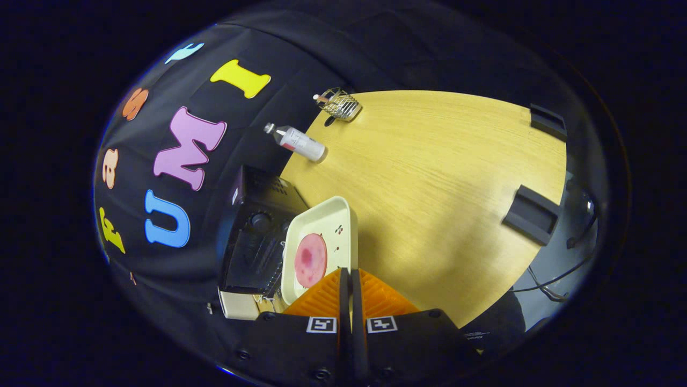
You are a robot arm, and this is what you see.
The range from the camera to the black toaster oven at 252,242 is 31.2 centimetres.
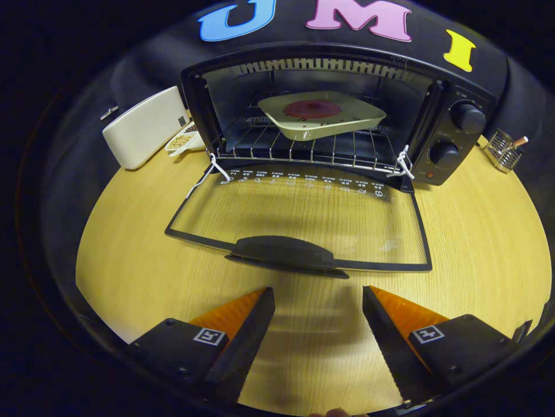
The range from the camera to the point at 207,335 is 6.8 centimetres.
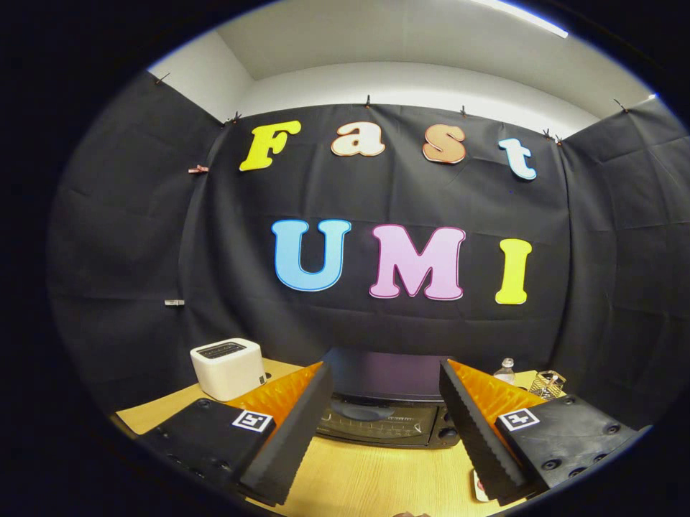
The range from the camera to the toaster oven at 385,402 is 31.3 centimetres.
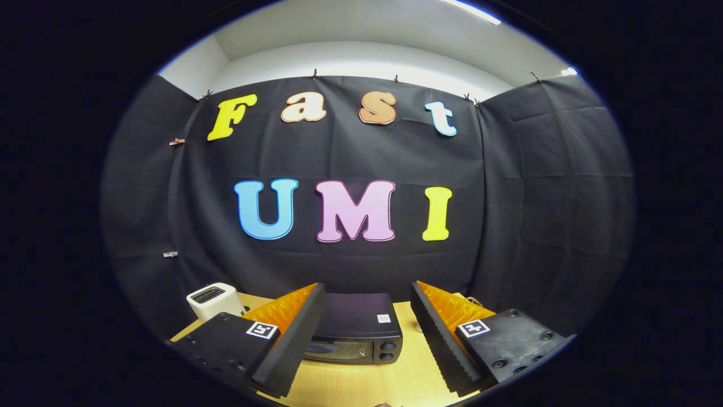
The range from the camera to the toaster oven at 355,330 is 33.3 centimetres.
